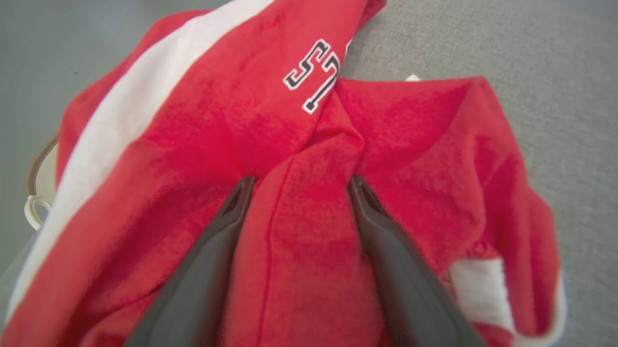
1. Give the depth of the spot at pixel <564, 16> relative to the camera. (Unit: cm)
11.9 centimetres
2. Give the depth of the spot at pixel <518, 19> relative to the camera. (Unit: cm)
11.9 centimetres
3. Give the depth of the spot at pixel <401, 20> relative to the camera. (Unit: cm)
12.9 centimetres
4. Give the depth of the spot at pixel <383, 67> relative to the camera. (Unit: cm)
11.9 centimetres
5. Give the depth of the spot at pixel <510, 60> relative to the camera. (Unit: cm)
10.6 centimetres
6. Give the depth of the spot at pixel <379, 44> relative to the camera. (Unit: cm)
12.6 centimetres
